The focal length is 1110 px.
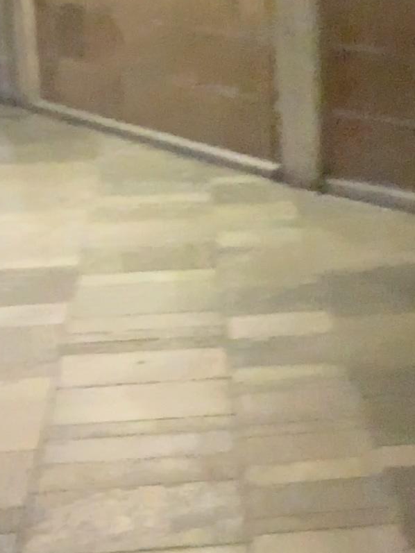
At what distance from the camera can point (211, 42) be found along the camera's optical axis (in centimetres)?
432

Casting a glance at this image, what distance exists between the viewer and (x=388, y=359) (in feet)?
9.90

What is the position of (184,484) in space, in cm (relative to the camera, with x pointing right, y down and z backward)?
(-5, 45, -252)

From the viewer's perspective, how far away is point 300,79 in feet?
13.3

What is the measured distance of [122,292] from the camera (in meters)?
3.51

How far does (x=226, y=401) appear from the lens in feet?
9.36

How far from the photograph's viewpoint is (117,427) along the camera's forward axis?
9.05ft

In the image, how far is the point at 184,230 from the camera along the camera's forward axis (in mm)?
3986

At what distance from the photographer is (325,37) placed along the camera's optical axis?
3925 mm

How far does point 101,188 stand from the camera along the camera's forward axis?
14.6 feet
